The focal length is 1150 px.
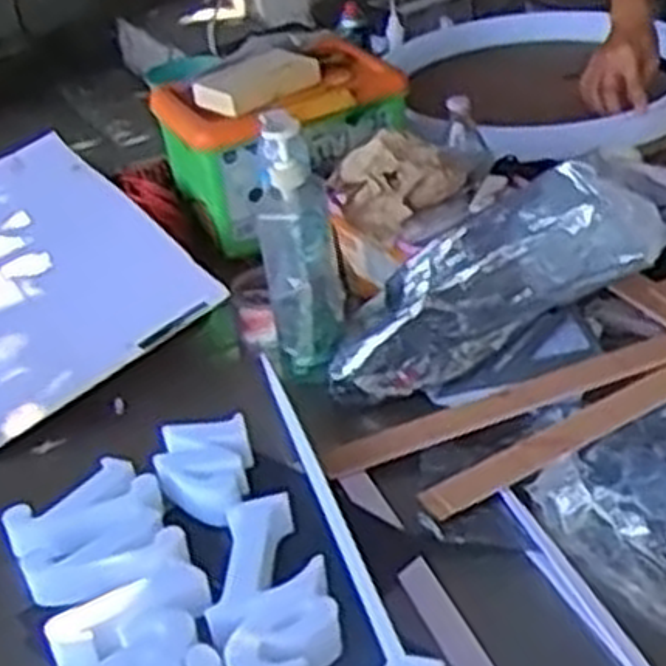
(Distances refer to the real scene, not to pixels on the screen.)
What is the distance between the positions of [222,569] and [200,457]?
0.480ft

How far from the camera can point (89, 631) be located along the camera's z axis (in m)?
0.943

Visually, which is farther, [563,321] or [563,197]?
[563,321]

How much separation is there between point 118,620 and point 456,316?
1.487 feet

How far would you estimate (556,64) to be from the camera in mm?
2029

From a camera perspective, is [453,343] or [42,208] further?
[42,208]

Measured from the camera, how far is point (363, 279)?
4.588 feet

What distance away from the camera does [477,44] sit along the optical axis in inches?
82.26

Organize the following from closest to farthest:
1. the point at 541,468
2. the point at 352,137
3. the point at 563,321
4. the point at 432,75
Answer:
1. the point at 541,468
2. the point at 563,321
3. the point at 352,137
4. the point at 432,75

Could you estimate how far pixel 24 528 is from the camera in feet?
3.543

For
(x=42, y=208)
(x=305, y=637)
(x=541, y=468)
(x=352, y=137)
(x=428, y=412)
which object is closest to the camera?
(x=305, y=637)

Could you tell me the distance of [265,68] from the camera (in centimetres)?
157.2

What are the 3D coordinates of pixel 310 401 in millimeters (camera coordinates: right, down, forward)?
(-25, 76, 1286)

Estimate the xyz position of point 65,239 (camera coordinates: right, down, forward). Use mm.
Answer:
(-369, -129, 1577)

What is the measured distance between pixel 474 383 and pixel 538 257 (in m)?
0.199

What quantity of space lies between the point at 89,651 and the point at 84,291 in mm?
583

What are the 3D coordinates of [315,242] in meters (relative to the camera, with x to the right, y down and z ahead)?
(-0.019, -0.095, 1.203)

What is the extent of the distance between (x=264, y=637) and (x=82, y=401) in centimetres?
44.8

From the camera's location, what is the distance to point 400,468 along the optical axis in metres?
1.126

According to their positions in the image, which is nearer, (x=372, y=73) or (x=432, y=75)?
(x=372, y=73)

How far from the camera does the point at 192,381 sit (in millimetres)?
1363

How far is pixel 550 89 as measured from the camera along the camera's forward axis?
1.985 m

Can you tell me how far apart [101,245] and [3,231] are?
228 millimetres
